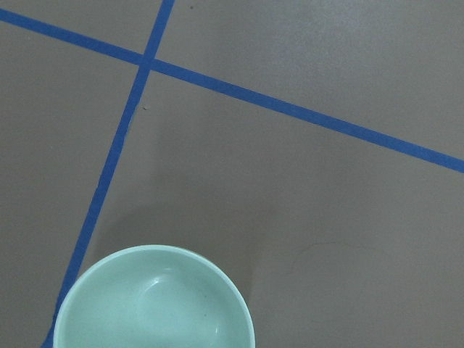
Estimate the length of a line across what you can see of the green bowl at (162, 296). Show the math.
True size ~ 11.7 cm
Opposite edges: (67, 296), (241, 296)
Size in pixels = 241 - 67 = 174 px
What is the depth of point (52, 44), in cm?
28.7
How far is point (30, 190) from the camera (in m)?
0.284
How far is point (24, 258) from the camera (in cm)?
28.3
